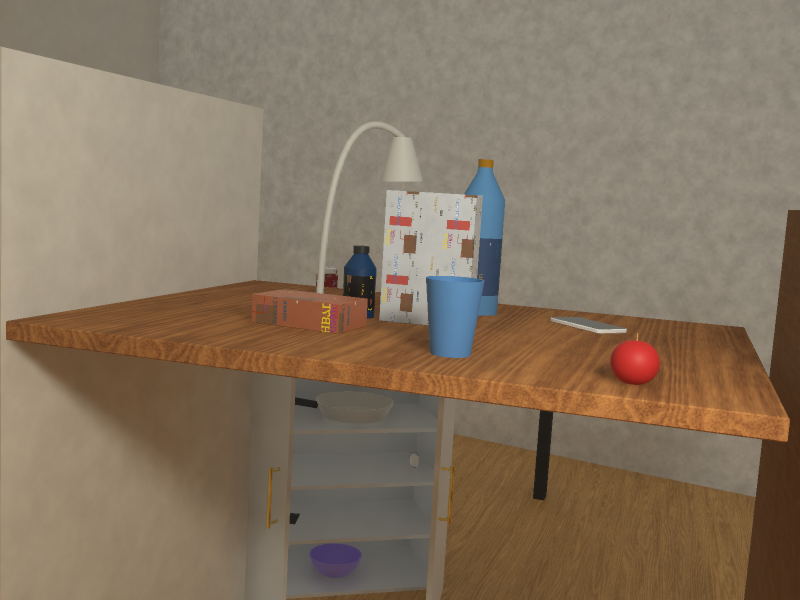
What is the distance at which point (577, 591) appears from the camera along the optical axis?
2.667 metres

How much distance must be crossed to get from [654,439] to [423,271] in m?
2.613

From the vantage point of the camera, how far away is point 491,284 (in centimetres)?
174.6

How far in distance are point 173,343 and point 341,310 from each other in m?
0.286

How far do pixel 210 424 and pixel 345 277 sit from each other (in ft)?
2.011

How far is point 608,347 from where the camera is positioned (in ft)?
4.756

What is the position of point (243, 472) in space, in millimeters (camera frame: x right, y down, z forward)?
(-394, 434, 2189)

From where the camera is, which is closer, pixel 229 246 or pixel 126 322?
pixel 126 322

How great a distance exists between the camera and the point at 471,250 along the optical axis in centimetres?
153.6

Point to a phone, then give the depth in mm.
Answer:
(588, 325), 1637 mm

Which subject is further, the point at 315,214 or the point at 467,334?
the point at 315,214

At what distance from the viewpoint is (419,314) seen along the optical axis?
1.574 metres

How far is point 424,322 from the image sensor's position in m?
1.573

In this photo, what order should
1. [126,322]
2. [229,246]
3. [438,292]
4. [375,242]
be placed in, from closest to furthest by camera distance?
[438,292]
[126,322]
[229,246]
[375,242]

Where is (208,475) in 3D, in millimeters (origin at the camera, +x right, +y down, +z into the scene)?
(-445, 408, 2020)

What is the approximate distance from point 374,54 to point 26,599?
3456 mm

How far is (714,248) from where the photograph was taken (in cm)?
365.7

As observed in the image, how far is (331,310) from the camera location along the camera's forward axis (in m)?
1.427

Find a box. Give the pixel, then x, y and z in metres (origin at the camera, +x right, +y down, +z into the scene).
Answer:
(309, 310), at (-0.150, 0.017, 1.444)
